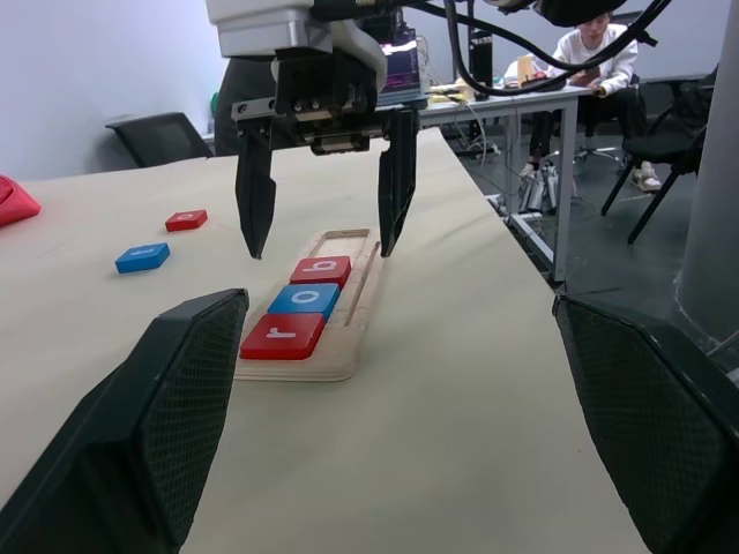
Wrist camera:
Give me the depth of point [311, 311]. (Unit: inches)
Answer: 8.8 in
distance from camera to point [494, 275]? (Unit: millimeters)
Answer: 261 mm
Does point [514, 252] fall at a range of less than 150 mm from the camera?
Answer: no
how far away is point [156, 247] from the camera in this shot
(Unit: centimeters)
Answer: 34.8 cm
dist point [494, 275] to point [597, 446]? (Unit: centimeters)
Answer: 18.1 cm
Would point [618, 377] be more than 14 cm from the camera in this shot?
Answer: no
